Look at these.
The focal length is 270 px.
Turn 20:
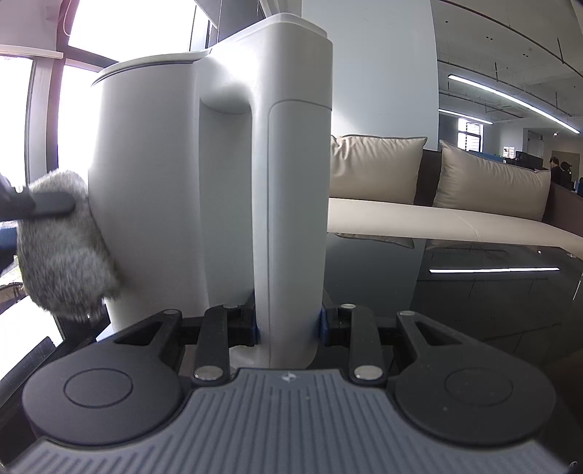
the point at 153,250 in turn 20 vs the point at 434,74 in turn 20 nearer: The point at 153,250 in turn 20.
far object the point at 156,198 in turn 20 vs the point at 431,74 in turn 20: The point at 431,74 in turn 20.
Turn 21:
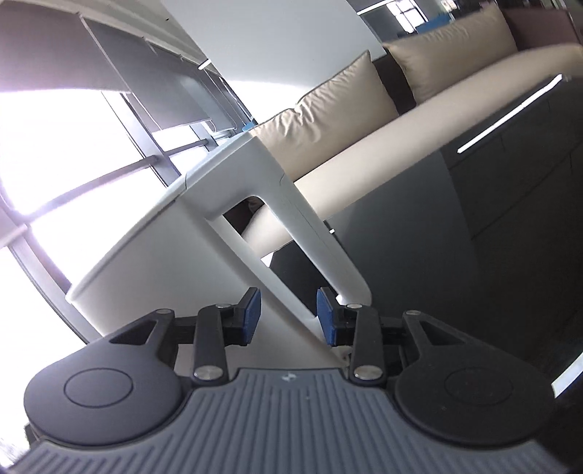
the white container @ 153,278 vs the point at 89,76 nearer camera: The white container @ 153,278.
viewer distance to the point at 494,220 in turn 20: 41.5 inches.
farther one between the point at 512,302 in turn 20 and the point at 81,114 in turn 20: The point at 81,114 in turn 20.
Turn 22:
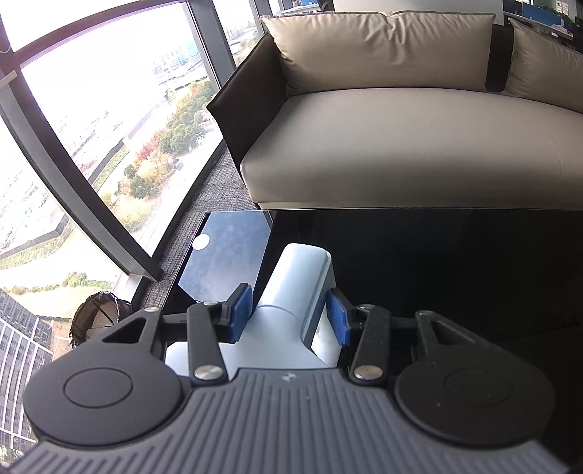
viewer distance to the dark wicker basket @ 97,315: 30.4 inches.
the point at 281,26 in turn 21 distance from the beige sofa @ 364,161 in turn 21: 43.1 inches.
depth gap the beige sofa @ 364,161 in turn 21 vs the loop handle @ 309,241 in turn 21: 28.3 inches.
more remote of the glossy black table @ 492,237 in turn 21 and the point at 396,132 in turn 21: The point at 396,132 in turn 21.
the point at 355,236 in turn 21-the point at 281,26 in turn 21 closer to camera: The point at 355,236 in turn 21.
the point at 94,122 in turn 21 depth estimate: 63.1 inches.
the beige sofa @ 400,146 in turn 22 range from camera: 26.4 inches.
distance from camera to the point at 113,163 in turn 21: 65.3 inches.
